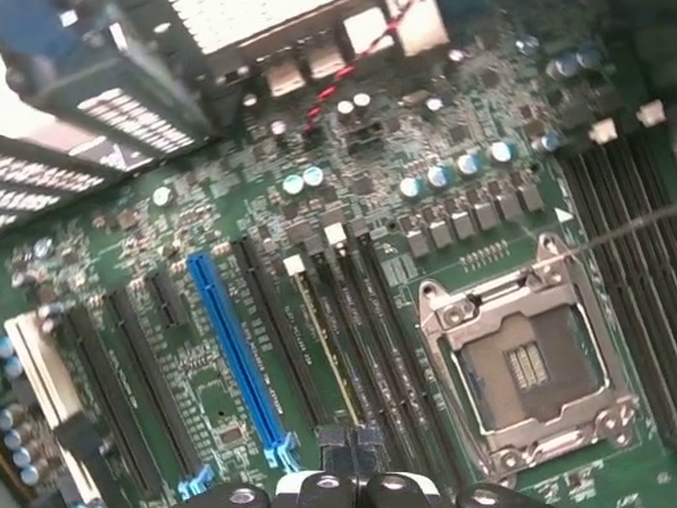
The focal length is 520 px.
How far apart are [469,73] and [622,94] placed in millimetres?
66

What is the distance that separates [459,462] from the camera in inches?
9.21

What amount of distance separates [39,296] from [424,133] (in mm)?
186

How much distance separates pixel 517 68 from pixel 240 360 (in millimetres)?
174

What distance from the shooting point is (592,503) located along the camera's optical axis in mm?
239

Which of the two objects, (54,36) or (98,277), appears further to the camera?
(98,277)

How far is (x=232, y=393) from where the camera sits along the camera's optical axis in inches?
9.15

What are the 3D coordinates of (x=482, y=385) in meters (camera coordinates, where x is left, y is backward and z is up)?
(-0.064, -0.232, -0.058)

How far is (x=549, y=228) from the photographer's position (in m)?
0.232

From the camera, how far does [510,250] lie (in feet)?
0.762

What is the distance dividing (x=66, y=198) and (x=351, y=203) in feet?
0.399

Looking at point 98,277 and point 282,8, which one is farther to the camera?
point 98,277

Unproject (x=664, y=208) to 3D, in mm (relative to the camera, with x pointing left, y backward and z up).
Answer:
(-142, -232, 19)

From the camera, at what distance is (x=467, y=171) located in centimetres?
22.2

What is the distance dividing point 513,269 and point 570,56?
93 mm

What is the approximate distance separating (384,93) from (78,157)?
12.6 cm

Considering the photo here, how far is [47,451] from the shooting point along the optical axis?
0.756ft

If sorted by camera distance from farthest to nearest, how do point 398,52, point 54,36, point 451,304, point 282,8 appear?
1. point 451,304
2. point 398,52
3. point 282,8
4. point 54,36

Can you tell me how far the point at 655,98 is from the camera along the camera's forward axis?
0.231 m

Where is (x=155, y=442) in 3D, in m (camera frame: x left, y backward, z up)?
(0.084, -0.232, -0.086)

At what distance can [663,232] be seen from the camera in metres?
0.231

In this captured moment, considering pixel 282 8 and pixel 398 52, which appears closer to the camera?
pixel 282 8

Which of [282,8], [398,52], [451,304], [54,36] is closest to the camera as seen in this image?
[54,36]
